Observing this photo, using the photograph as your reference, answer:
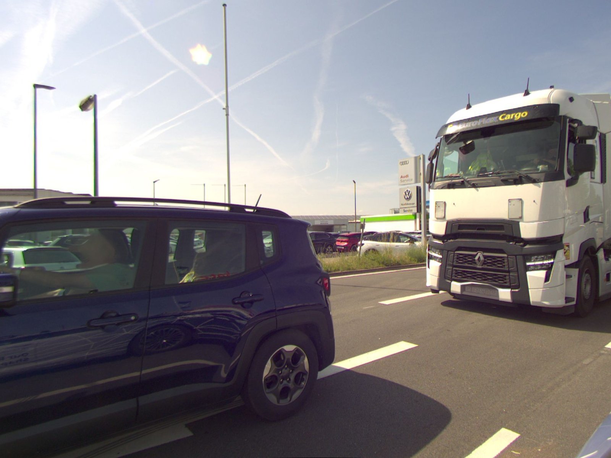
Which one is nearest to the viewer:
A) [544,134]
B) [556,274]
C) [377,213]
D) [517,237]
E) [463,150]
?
[556,274]

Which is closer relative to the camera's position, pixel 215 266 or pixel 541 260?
pixel 215 266

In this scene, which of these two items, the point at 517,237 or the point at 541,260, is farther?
the point at 517,237

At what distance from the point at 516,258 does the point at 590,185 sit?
178 cm

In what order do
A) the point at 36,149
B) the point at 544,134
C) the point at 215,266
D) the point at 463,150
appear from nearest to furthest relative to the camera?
the point at 215,266
the point at 544,134
the point at 463,150
the point at 36,149

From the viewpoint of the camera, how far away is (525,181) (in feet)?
19.3

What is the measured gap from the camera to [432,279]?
283 inches

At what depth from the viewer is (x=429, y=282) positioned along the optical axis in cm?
727

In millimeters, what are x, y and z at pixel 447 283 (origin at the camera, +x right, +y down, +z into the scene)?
(2620, 971, 6882)

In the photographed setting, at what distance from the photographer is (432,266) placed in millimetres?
7175

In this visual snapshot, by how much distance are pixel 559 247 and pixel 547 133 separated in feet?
7.97

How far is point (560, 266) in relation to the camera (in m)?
5.56

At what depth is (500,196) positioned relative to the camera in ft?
20.2

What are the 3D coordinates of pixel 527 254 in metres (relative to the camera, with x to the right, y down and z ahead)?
(3.50, 0.39, 5.85)

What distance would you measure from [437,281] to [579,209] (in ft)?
8.39

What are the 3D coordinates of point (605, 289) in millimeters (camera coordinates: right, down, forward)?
(5518, 1078, 6777)

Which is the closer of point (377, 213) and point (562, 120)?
point (562, 120)

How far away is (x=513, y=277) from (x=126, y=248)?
5656 mm

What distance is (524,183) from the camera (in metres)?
5.89

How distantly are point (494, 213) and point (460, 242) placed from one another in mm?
771

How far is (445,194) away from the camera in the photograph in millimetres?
6988

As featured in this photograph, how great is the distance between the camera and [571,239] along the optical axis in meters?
5.77

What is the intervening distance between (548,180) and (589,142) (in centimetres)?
79
